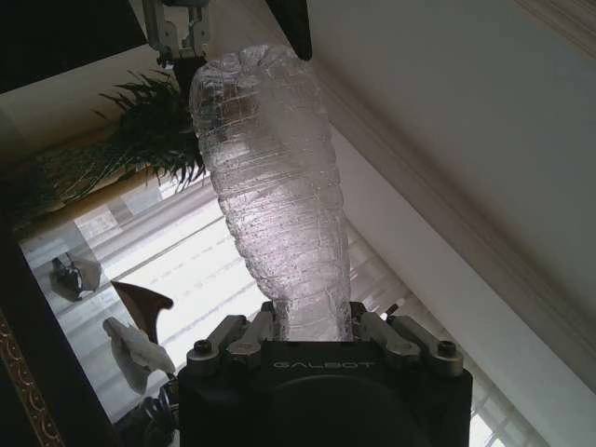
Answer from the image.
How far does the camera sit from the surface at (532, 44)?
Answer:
1.40 metres
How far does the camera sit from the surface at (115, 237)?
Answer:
2.69 metres
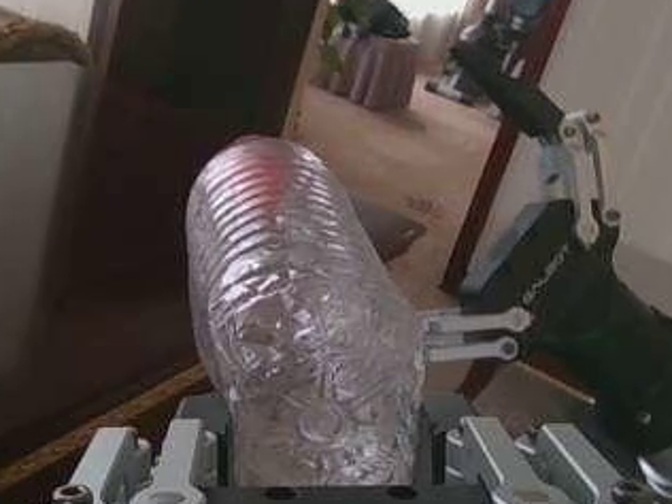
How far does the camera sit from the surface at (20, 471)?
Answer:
0.38 metres
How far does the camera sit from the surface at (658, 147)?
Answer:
2.37 metres
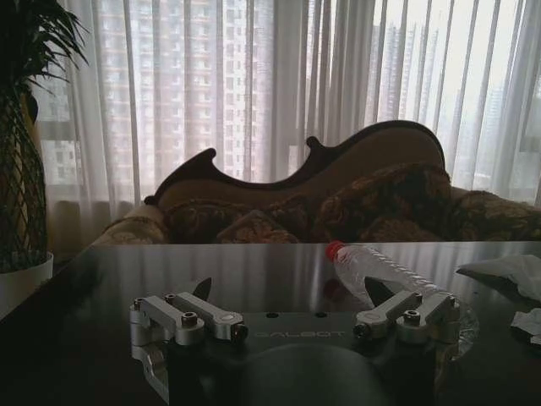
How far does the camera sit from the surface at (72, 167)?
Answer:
2.28 metres
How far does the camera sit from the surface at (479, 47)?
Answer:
2.44 metres
